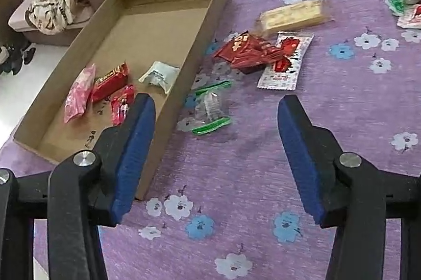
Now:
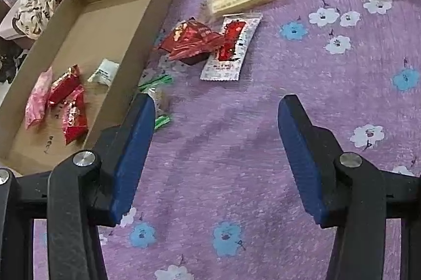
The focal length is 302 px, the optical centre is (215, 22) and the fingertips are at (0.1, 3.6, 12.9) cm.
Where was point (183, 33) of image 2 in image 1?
[243, 44]
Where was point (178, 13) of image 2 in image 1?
[229, 26]
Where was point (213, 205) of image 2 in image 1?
[273, 197]
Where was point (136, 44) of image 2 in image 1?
[194, 50]
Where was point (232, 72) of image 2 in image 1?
[288, 82]
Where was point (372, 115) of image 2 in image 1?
[408, 124]
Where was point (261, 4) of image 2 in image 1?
[312, 25]
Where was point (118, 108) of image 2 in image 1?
[175, 109]
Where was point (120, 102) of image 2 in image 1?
[177, 103]
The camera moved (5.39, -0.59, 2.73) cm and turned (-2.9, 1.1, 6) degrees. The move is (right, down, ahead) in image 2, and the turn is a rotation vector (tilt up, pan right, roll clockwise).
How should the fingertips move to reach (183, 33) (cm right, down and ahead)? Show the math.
Same point in image 1: (243, 44)
Lens distortion: small
Corrected for the turn = (243, 44) rotated by (2.9, -1.1, -6) degrees = (238, 26)
Shift in x = 238 − 183 = 55 px
Pixels from centre = 238 − 215 = 23 px
Depth = (focal length × move right − pixels from centre × move ahead) / shift = (302 × 5.39 − 23 × 2.73) / 55 = (1627.78 − 62.79) / 55 = 1564.99 / 55 = 28.5 cm
Right of the camera = (x − centre x) × depth / focal length = (183 − 215) × 28.5 / 302 = -3.0 cm
Down from the camera = (y − centre y) × depth / focal length = (33 − 22) × 28.5 / 302 = 1.0 cm
From the fingertips = (right, down, depth) − fingertips = (-3.0, 1.0, 28.5) − (0.1, 3.6, 12.9) = (-3.1, -2.6, 15.6) cm
Between the fingers? no
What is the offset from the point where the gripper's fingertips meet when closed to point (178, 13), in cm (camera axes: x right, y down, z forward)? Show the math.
Same point in image 1: (229, 26)
Lens distortion: small
Corrected for the turn = (229, 26) rotated by (2.9, -1.1, -6) degrees = (223, 10)
Shift in x = 223 − 178 = 45 px
Pixels from centre = 223 − 215 = 8 px
Depth = (focal length × move right − pixels from centre × move ahead) / shift = (302 × 5.39 − 8 × 2.73) / 45 = (1627.78 − 21.84) / 45 = 1605.94 / 45 = 35.7 cm
Right of the camera = (x − centre x) × depth / focal length = (178 − 215) × 35.7 / 302 = -4.4 cm
Down from the camera = (y − centre y) × depth / focal length = (13 − 22) × 35.7 / 302 = -1.1 cm
From the fingertips = (right, down, depth) − fingertips = (-4.4, -1.1, 35.7) − (0.1, 3.6, 12.9) = (-4.5, -4.7, 22.8) cm
Between the fingers? no
